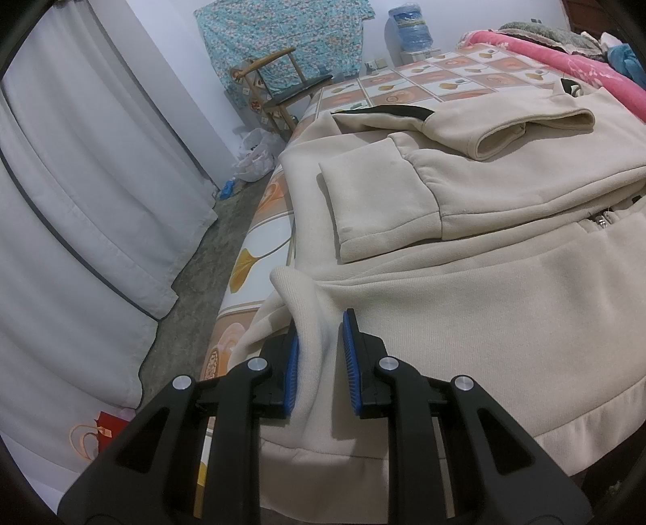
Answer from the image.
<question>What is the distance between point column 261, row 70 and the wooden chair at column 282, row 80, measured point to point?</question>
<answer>0.20 m.</answer>
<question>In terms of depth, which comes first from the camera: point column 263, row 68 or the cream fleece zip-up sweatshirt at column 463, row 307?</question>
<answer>The cream fleece zip-up sweatshirt at column 463, row 307.</answer>
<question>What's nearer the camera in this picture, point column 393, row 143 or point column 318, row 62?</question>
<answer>Point column 393, row 143.</answer>
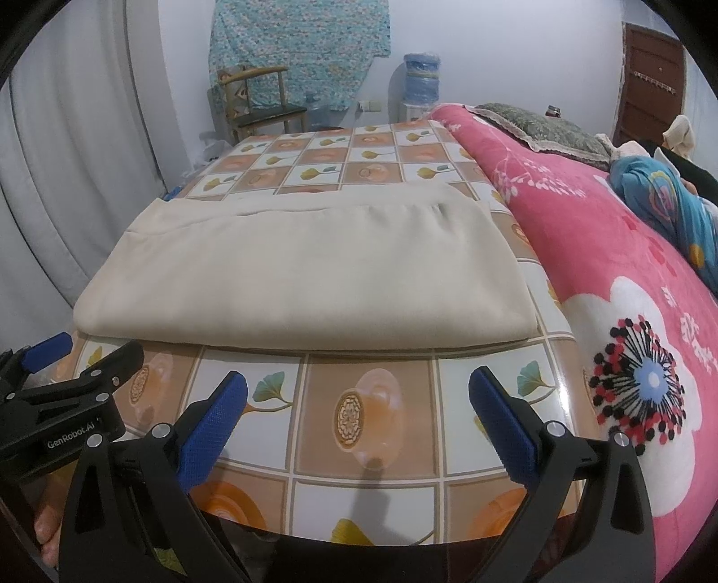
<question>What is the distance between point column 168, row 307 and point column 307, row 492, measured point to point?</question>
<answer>0.19 m.</answer>
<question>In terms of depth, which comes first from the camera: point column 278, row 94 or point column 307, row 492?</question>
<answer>Point column 307, row 492.</answer>
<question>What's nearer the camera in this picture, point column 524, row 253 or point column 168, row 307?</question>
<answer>Point column 168, row 307.</answer>
